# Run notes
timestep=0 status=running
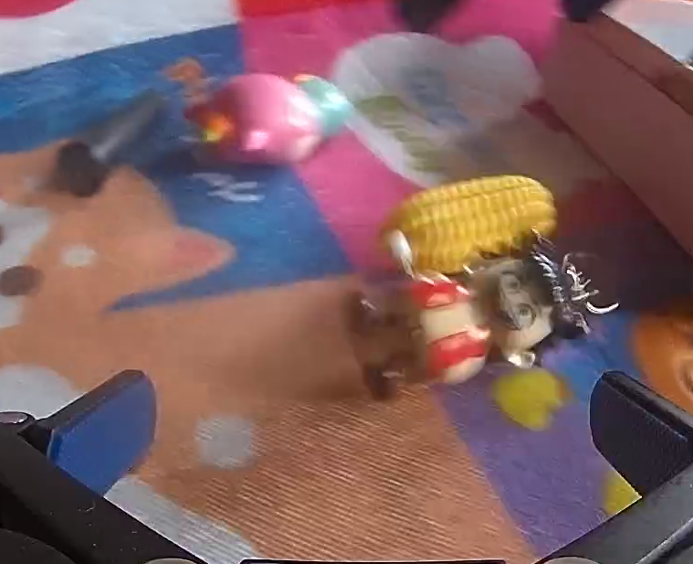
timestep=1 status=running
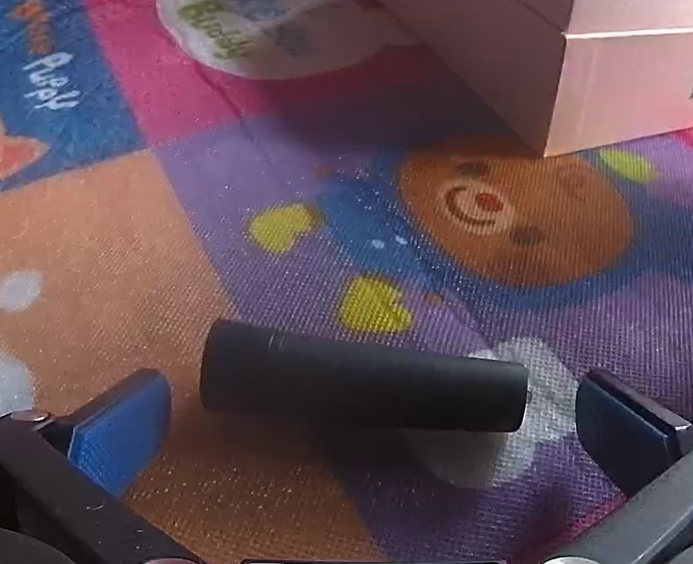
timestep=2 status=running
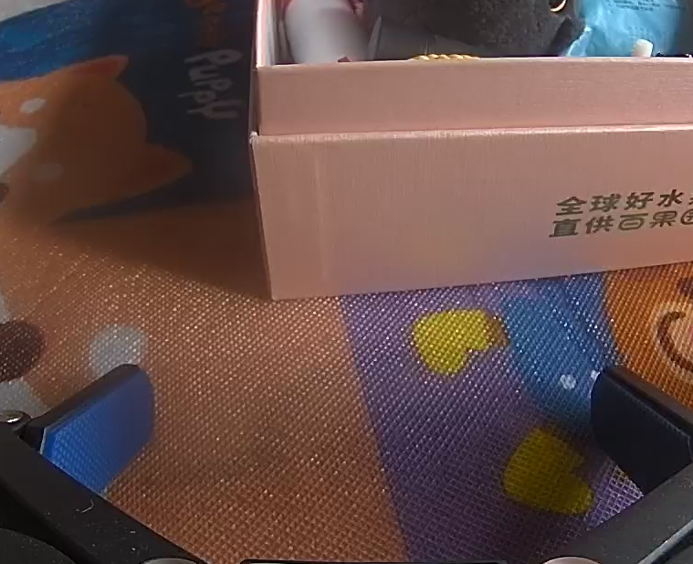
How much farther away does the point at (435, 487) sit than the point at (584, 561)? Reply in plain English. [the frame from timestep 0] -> The point at (435, 487) is farther from the camera than the point at (584, 561) by 0.101 meters.
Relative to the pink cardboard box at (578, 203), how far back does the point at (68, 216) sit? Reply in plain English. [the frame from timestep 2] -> The extra depth of the point at (68, 216) over the pink cardboard box at (578, 203) is 0.047 meters.
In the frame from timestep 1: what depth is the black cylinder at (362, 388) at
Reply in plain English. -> The range from the camera to the black cylinder at (362, 388) is 0.152 meters.
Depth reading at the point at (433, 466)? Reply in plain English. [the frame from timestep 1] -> The range from the camera to the point at (433, 466) is 0.156 meters.
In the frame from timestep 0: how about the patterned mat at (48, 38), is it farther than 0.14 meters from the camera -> yes
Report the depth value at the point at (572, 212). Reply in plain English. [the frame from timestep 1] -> In camera coordinates, the point at (572, 212) has a depth of 0.227 meters.
